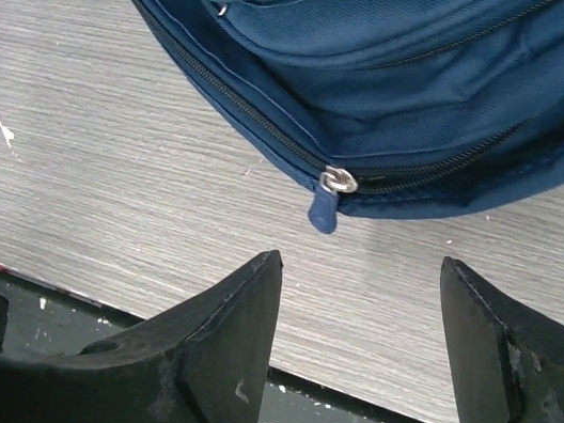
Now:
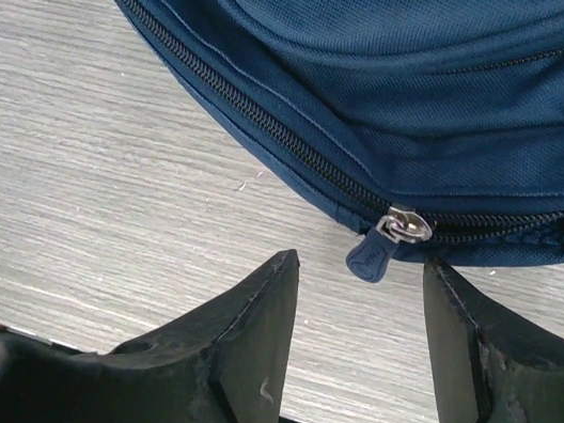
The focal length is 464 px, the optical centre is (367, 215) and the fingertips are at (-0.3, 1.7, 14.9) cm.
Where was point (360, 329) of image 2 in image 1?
[341, 291]
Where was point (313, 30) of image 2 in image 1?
[281, 40]
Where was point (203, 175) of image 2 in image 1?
[217, 162]
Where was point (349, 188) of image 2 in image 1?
[304, 156]
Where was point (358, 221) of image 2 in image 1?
[310, 181]
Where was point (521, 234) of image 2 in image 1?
[430, 189]
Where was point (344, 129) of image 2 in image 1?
[304, 113]
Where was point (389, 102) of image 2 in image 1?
[341, 92]
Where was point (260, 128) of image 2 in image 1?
[245, 115]
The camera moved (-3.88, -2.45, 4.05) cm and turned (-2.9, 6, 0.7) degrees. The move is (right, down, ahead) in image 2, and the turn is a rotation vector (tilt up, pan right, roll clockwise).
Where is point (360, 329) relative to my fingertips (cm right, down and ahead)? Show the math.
Same point in image 1: (341, 291)
Lens distortion: small
With the camera's turn undone = (341, 291) rotated by (2.9, -6, -0.7) degrees = (293, 268)
Parallax in x = 293 - 360 = -67 px
Pixels from centre = 293 - 367 = -74 px
Depth = (focal length · move right - pixels from centre · move ahead) / parallax = (464 · (-3.88) - (-74) · 4.05) / (-67) = (-1800.32 - (-299.7)) / (-67) = -1500.62 / (-67) = 22.4 cm
Right of the camera = (x - centre x) · depth / focal length = (360 - 367) · 22.4 / 464 = -0.3 cm
Down from the camera = (y - centre y) · depth / focal length = (329 - 215) · 22.4 / 464 = 5.5 cm
From the fingertips = (right, down, depth) - fingertips = (-0.3, 5.5, 22.4) - (-0.3, 1.7, 14.9) = (0.0, 3.8, 7.5) cm
Between the fingers? no
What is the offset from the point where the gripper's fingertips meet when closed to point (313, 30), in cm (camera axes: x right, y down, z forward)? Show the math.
Same point in image 1: (281, 40)
Lens distortion: small
With the camera's turn undone = (281, 40) rotated by (2.9, -6, -0.7) degrees = (225, 9)
Parallax in x = 225 - 313 = -88 px
Pixels from centre = 225 - 367 = -142 px
Depth = (focal length · move right - pixels from centre · move ahead) / parallax = (464 · (-3.88) - (-142) · 4.05) / (-88) = (-1800.32 - (-575.1)) / (-88) = -1225.22 / (-88) = 13.9 cm
Right of the camera = (x - centre x) · depth / focal length = (313 - 367) · 13.9 / 464 = -1.6 cm
Down from the camera = (y - centre y) · depth / focal length = (30 - 215) · 13.9 / 464 = -5.5 cm
From the fingertips = (right, down, depth) - fingertips = (-1.6, -5.5, 13.9) - (-0.3, 1.7, 14.9) = (-1.3, -7.2, -1.0) cm
Between the fingers? no
